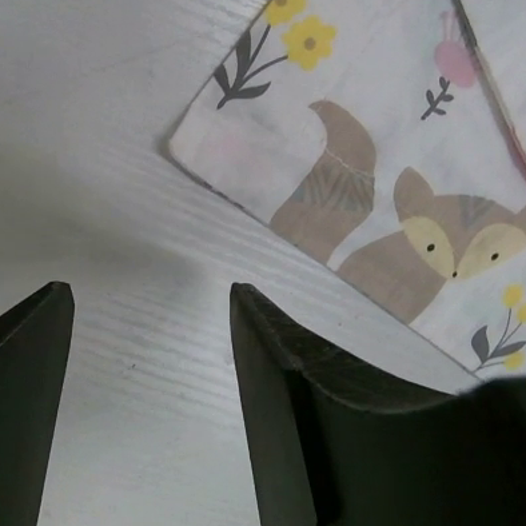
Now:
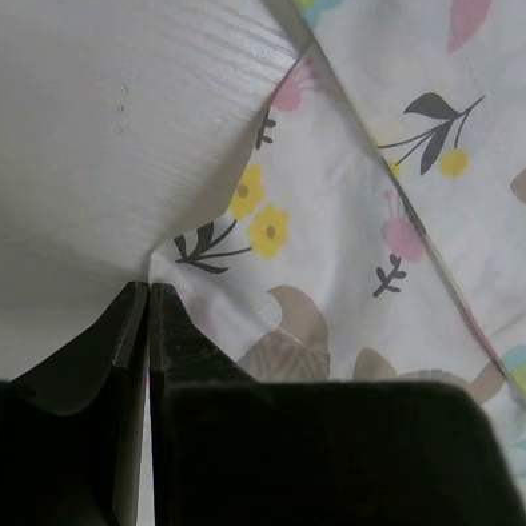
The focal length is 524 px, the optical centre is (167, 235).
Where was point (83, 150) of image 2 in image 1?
out of view
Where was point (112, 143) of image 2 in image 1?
out of view
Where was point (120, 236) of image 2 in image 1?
[198, 60]
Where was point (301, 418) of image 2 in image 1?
on the gripper
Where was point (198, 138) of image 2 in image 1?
out of view
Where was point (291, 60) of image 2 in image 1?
out of view
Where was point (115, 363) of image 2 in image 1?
on the gripper
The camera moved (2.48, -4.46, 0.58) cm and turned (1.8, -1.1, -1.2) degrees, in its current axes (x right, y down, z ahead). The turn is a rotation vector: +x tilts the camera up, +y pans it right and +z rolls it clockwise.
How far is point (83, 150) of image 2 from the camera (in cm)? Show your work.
Match in image 1: out of view, so can't triangulate
Estimated depth ≈ 13.4 cm
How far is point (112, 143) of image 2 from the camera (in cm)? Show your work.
Match in image 1: out of view, so can't triangulate
Estimated depth ≈ 13.4 cm
